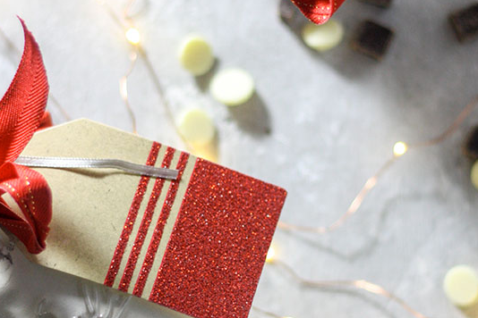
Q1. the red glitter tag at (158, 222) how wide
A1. roughly 4.6 centimeters

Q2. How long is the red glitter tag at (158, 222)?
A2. 8.2 centimeters, roughly.

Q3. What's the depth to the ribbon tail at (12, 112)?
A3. 34.7 centimeters, roughly.

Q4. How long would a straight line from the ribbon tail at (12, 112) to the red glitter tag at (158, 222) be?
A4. approx 5.6 centimeters

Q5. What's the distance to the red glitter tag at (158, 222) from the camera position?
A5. 36.2 centimeters.

